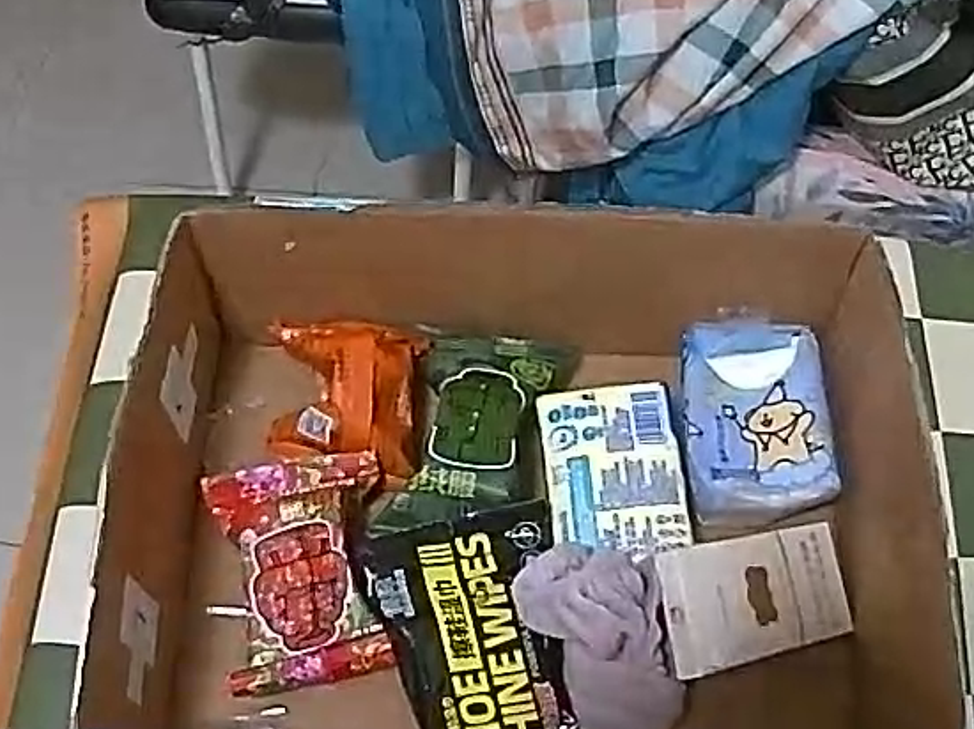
In the camera image, the black shoe-shine wipes pack at (473, 637) is absent from which side of the red pack at (296, 575): right or left?
A. right
B. left
B.

For a person standing where the camera is and facing the same way, which hand, left or right, is farther from the cardboard box at (925, 496)?
A. left
B. right
A.

Which side of the orange pack at (340, 381) would I tap, left or right as seen in the image, to move it closer to the blue tissue pack at (757, 425)?
A. left
B. right
A.

